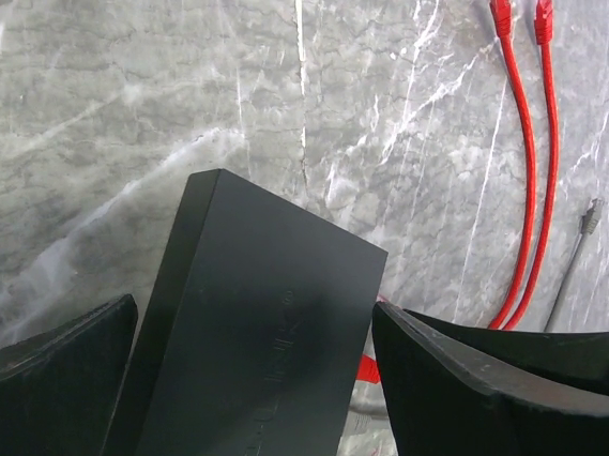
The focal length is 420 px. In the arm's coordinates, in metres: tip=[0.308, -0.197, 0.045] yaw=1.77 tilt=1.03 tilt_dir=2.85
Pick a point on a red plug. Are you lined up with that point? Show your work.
Red plug: at (501, 24)
Spot straight below the gripper: (241, 307)
Gap right in the picture ~ 0.206 m
Gap up in the picture ~ 0.174 m
Picture right, in the arm's axes = (cos(yaw), sin(yaw)) = (cos(1.77), sin(1.77)) = (-0.198, 0.980)
Picture up, in the arm's axes = (-sin(yaw), cos(yaw)) = (-0.980, -0.198)
Move = gap right * picture right + gap up * picture up = 0.206 * (-0.198, 0.980) + 0.174 * (-0.980, -0.198) = (-0.211, 0.167) m
Target = tip + move = (0.308, -0.197) + (-0.211, 0.167) = (0.097, -0.030) m
Distance to move = sqrt((-0.211)**2 + 0.167**2) = 0.269 m
Lined up (within 0.02 m)? 0.269 >= 0.02, so no
